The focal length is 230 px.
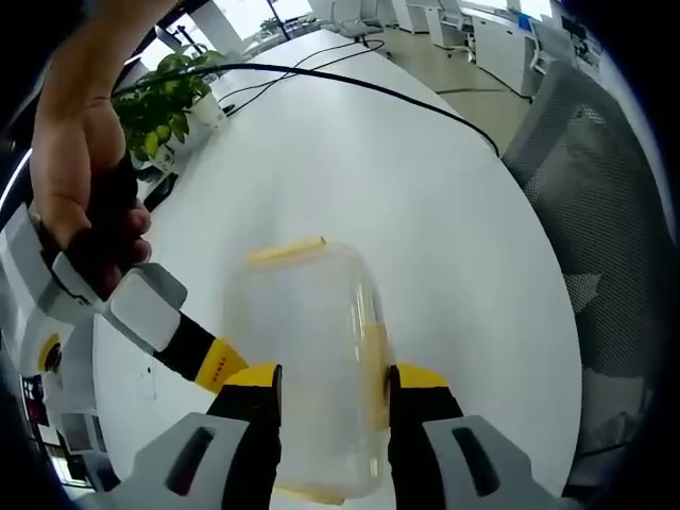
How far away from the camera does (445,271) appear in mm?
181

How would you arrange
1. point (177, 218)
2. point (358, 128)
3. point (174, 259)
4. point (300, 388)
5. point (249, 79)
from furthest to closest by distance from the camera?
point (249, 79) → point (177, 218) → point (174, 259) → point (358, 128) → point (300, 388)

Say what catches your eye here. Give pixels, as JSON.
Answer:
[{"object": "black cable", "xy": [352, 81]}, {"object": "clear plastic food container", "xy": [313, 319]}, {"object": "potted plant", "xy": [170, 101]}, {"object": "grey mesh chair", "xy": [600, 213]}]

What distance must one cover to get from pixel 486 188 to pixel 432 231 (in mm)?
87

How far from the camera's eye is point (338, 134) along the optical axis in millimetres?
293

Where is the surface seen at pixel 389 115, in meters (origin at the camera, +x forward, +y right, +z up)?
(0.280, 0.080, 0.224)

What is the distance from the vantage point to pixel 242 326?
222 millimetres

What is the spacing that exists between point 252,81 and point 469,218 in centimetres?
91.2

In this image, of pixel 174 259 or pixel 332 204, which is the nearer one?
pixel 332 204

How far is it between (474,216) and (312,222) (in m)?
0.171

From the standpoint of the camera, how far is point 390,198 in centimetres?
22.5

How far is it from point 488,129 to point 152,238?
6.752 ft

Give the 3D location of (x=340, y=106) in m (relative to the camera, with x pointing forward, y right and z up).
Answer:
(0.326, 0.007, 0.276)

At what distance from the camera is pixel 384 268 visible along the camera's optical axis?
0.655 feet

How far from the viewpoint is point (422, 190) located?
0.711ft

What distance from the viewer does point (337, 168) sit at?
0.264 meters

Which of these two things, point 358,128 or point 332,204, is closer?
point 332,204

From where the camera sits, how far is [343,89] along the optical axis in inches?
13.94
